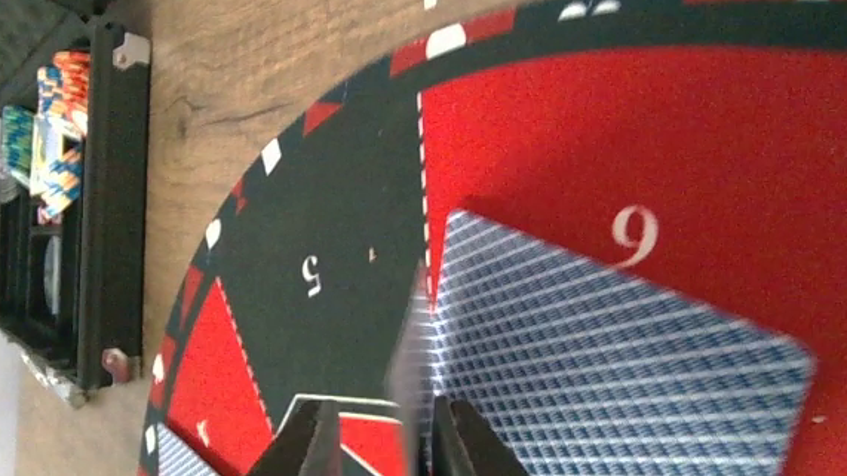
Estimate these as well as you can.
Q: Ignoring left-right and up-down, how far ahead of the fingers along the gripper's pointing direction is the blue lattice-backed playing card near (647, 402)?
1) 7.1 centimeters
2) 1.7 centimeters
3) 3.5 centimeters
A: 2)
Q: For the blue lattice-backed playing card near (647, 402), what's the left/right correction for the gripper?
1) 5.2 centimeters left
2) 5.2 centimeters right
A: 2)
